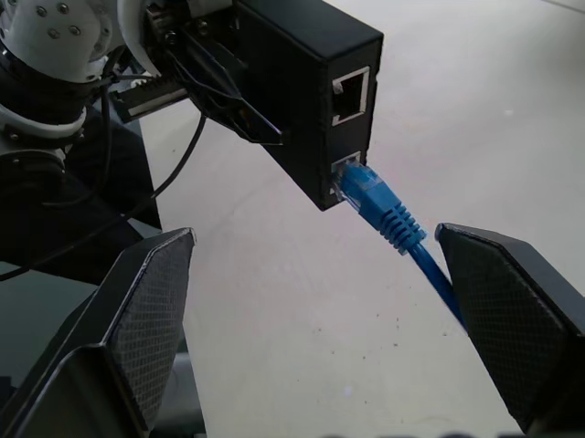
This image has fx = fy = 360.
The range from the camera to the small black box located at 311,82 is 98 mm.
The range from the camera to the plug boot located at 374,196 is 109 mm.
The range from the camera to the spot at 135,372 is 63 mm.
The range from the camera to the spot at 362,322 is 226 mm.
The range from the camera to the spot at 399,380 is 200 mm.
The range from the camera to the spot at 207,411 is 241 mm.
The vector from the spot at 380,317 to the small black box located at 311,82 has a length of 166 mm.
